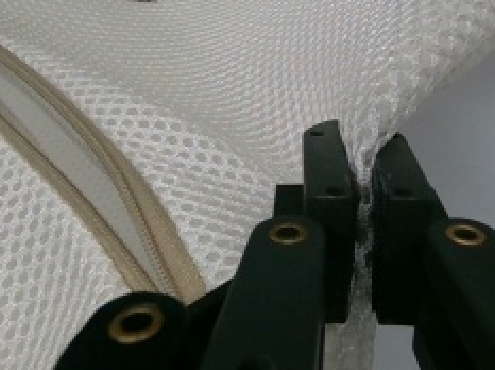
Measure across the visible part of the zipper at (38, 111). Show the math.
Actual size ≈ 2.5 cm
Edges: (7, 139), (60, 93)
Apparent size = √((60 - 7)² + (139 - 93)²) = 70 px
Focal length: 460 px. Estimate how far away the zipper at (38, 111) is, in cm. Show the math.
Distance from the camera = focal length × actual size / apparent size = 460 × 2.5 / 70 = 16.4 cm
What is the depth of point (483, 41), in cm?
10.6
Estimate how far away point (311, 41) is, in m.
0.181
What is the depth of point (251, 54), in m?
0.188
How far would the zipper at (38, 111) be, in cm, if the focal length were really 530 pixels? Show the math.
Distance from the camera = focal length × actual size / apparent size = 530 × 2.5 / 70 = 18.9 cm
